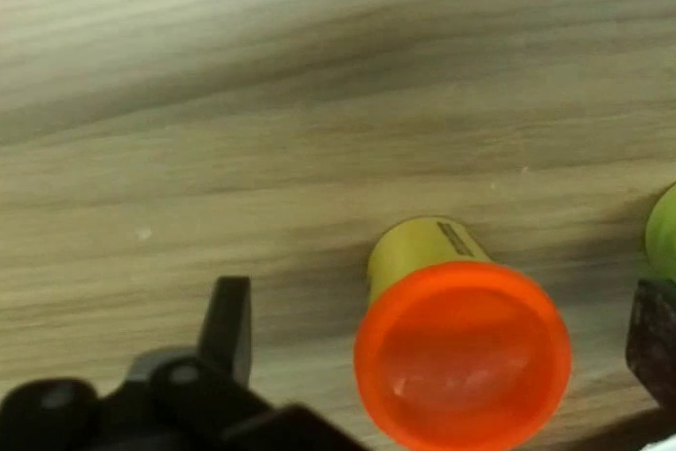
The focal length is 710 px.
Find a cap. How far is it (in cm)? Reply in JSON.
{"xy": [463, 357], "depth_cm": 16.9}
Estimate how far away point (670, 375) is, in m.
0.142
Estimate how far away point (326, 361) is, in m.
0.229
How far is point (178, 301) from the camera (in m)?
0.222
